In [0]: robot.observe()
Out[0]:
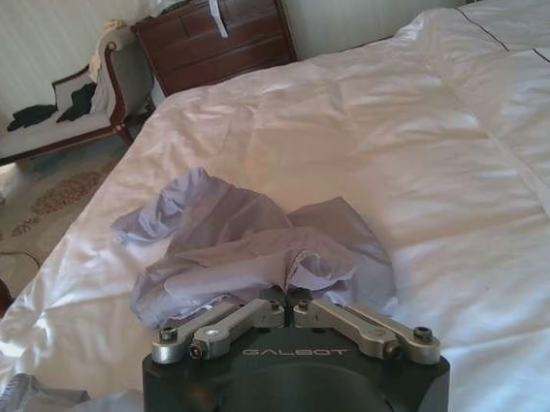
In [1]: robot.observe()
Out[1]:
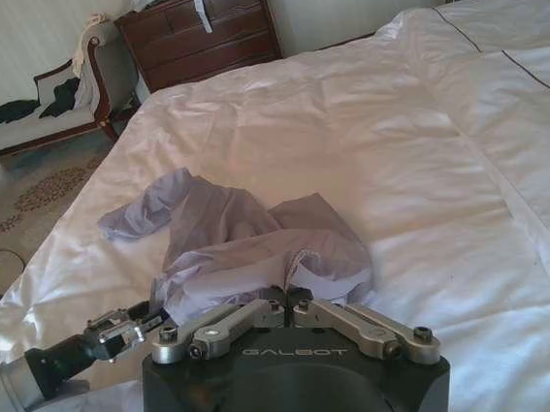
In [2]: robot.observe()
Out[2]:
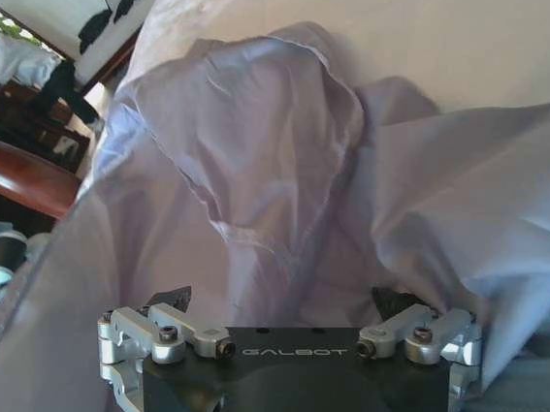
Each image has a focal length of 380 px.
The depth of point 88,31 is 3.50 m.
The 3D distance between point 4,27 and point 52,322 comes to 4.71 m.
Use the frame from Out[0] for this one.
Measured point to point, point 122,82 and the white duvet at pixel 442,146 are 2.84 m apart.
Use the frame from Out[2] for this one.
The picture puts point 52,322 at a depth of 0.29 m.
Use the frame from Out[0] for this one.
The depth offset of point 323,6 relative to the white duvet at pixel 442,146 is 2.47 m.
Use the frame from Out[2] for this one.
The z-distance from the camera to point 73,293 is 0.31 m.
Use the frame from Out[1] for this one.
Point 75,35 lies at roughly 3.39 m from the camera.
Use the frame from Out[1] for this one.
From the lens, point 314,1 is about 3.26 m away.
